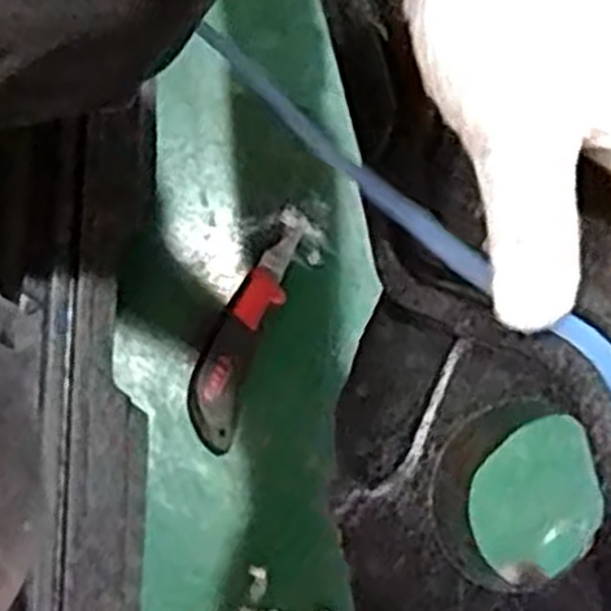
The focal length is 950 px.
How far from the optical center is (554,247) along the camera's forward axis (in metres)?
0.32

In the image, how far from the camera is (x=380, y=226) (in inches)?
15.26

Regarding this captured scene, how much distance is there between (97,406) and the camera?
0.62 m

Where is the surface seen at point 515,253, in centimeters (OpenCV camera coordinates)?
(6.7, -1.7, 31.8)

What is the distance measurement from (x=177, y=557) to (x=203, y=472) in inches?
2.39

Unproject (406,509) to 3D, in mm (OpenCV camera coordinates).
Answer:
(34, 70, 342)

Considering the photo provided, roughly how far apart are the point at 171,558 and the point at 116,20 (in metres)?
0.40

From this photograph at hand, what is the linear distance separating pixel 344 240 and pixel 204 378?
0.15 m

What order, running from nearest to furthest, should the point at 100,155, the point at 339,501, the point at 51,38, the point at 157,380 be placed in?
1. the point at 339,501
2. the point at 51,38
3. the point at 100,155
4. the point at 157,380

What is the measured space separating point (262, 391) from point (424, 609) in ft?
1.26

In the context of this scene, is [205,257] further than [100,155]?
Yes

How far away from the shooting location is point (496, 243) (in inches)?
12.65

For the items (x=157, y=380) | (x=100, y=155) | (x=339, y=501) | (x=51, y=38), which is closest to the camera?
(x=339, y=501)

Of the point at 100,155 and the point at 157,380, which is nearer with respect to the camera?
the point at 100,155

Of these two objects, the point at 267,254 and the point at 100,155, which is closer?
the point at 100,155

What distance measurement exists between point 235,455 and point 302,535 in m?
0.07

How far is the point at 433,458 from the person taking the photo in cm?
34.4

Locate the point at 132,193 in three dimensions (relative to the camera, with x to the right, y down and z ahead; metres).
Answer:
(-0.122, -0.079, 0.663)

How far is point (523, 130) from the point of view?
0.32m

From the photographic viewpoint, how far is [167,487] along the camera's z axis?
686 millimetres

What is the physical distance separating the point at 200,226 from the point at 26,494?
17.87 inches

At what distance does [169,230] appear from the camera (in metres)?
0.73

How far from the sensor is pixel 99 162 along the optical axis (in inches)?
24.95
